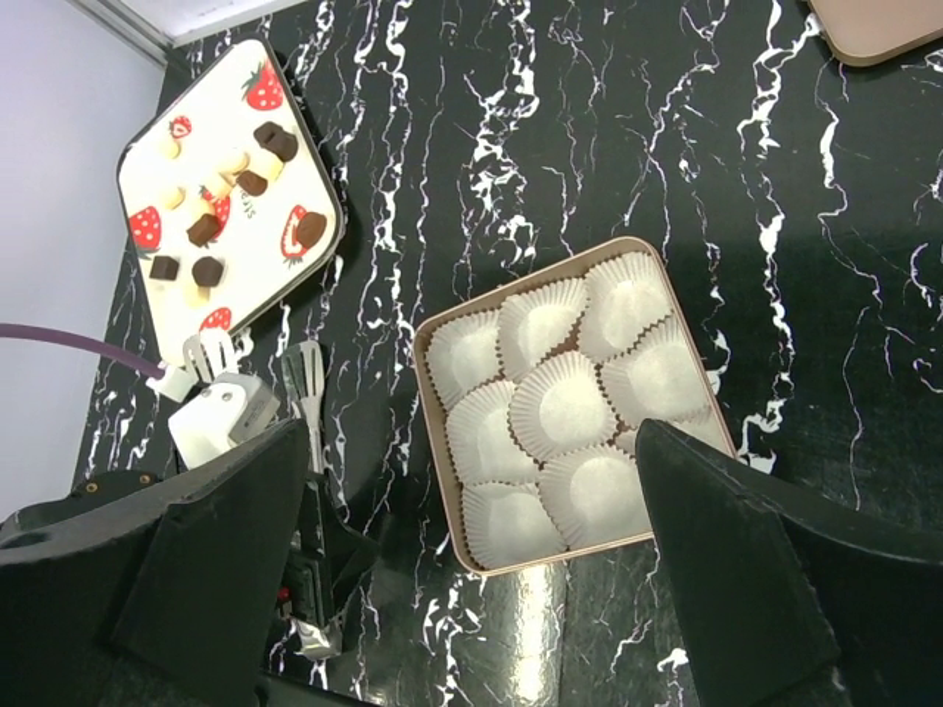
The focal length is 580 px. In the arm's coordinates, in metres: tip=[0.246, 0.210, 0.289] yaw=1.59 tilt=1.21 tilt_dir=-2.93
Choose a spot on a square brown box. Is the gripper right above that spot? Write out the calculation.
Square brown box: at (575, 265)
Going straight down, the gripper lands at: (662, 492)
Gap right in the picture ~ -0.036 m
Gap up in the picture ~ 0.152 m
Picture right, in the arm's axes = (cos(yaw), sin(yaw)) = (cos(1.59), sin(1.59)) = (-0.019, 1.000)
Picture up, in the arm's axes = (-sin(yaw), cos(yaw)) = (-1.000, -0.019)
Move = gap right * picture right + gap up * picture up = -0.036 * (-0.019, 1.000) + 0.152 * (-1.000, -0.019) = (-0.151, -0.039) m
New position = tip + move = (0.246, 0.210) + (-0.151, -0.039) = (0.095, 0.171) m
Distance to move = sqrt((-0.151)**2 + (-0.039)**2) = 0.156 m
Lined up (within 0.02 m)? 0.156 >= 0.02, so no
